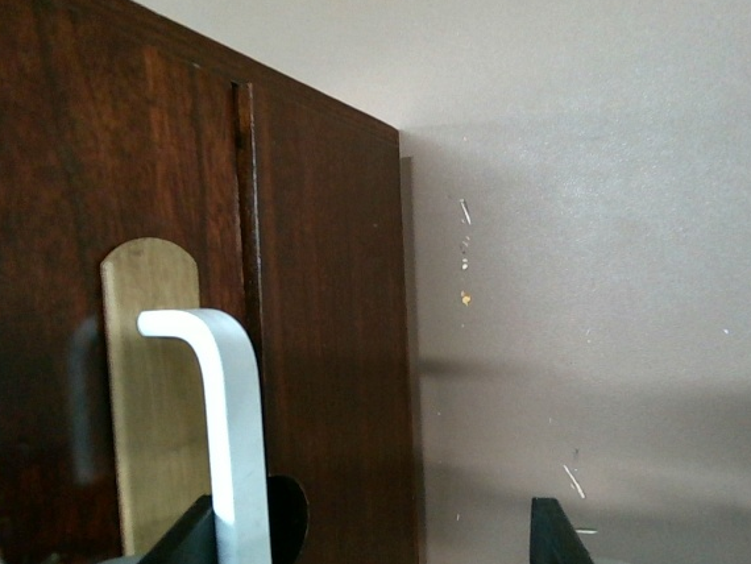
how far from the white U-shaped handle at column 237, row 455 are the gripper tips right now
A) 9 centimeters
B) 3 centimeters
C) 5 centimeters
C)
